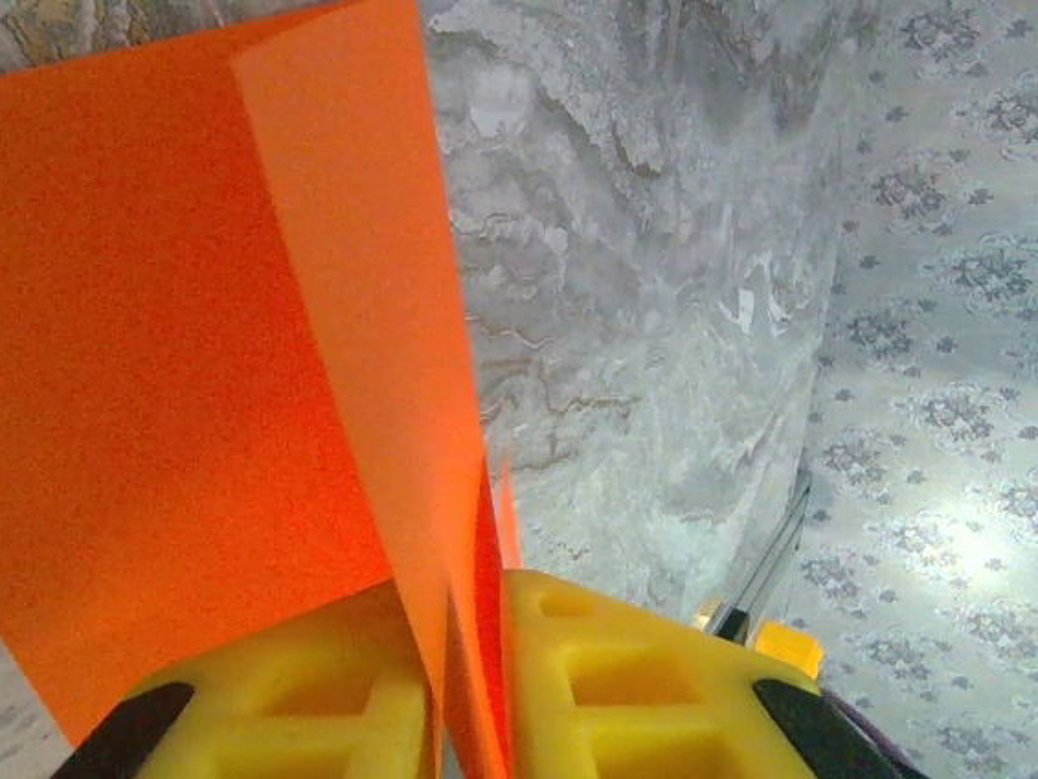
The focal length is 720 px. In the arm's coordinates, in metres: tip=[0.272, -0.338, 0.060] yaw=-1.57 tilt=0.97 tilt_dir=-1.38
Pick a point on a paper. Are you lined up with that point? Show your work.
Paper: pixel (169, 429)
Spot straight below the gripper: (278, 524)
Gap right in the image ≈ -0.015 m
Gap up in the image ≈ 0.021 m
Image right, in the arm's axes = (cos(yaw), sin(yaw)) = (cos(-1.57), sin(-1.57)) = (0.001, -1.000)
Image up, in the arm's axes = (-sin(yaw), cos(yaw)) = (1.000, 0.001)
Move = gap right · image right + gap up · image up = -0.015 · (0.001, -1.000) + 0.021 · (1.000, 0.001) = (0.021, 0.015) m
New position = tip + move = (0.272, -0.338) + (0.021, 0.015) = (0.293, -0.323) m
Distance to move = √(0.021² + 0.015²) = 0.026 m
Lined up (within 0.02 m)? 0.026 ≥ 0.02, so no
